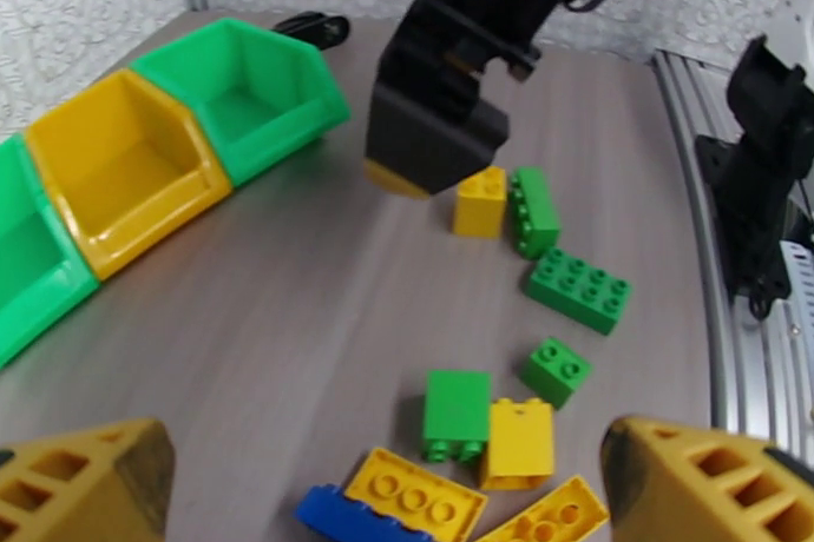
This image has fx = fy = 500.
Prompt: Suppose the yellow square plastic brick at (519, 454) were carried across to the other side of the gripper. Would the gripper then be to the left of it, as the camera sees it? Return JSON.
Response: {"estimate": "no"}

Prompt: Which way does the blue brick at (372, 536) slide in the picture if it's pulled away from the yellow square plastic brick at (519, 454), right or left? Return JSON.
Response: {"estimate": "left"}

